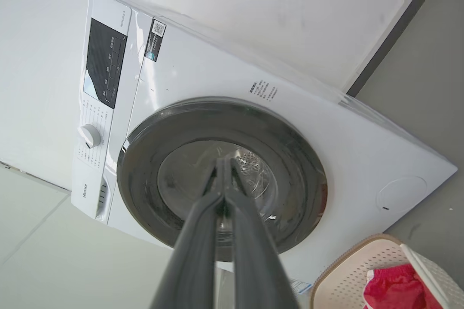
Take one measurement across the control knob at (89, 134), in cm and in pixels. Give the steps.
Real span ≈ 5.4 cm
Opposite edges: (83, 125), (97, 145)
Span in pixels = √((97 - 83)² + (145 - 125)²) = 24 px
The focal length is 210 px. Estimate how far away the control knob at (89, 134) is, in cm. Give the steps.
Depth = focal length × real span / span in pixels = 210 × 5.4 / 24 = 47.2 cm
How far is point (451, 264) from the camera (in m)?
0.413
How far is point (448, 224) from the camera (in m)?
0.446
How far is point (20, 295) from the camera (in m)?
0.840
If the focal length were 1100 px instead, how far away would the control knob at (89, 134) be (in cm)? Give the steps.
Depth = focal length × real span / span in pixels = 1100 × 5.4 / 24 = 247.5 cm
